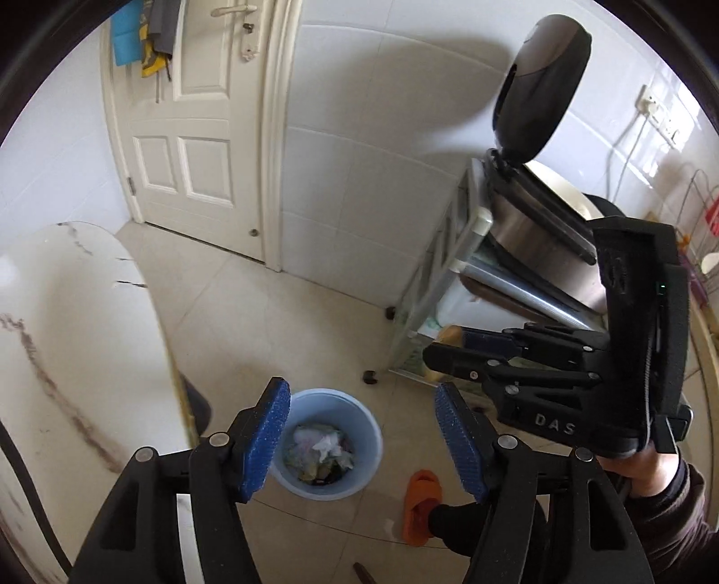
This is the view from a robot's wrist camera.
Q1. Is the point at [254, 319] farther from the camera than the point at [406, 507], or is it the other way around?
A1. The point at [254, 319] is further away.

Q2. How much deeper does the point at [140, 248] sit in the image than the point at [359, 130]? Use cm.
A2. Estimated 43.2 centimeters.

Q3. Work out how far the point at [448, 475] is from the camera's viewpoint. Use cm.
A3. Looks like 71.4 centimeters.

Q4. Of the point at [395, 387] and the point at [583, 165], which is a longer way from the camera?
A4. The point at [395, 387] is further away.

